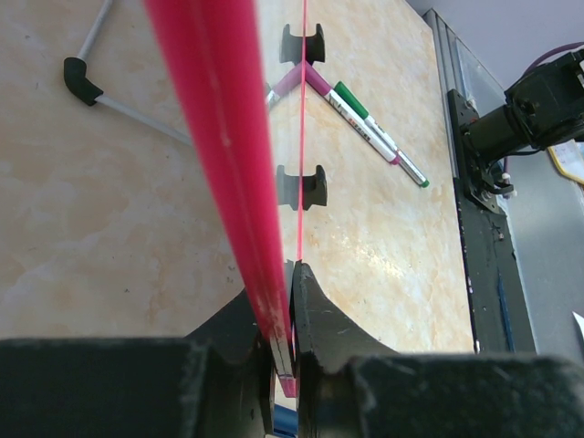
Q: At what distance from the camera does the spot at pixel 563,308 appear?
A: 57.7 cm
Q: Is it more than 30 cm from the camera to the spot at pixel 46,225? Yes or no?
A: no
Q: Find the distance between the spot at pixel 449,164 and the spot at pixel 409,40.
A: 20.5 cm
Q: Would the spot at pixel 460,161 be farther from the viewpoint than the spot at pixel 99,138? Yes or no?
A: yes
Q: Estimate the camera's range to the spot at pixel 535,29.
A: 71.8 cm
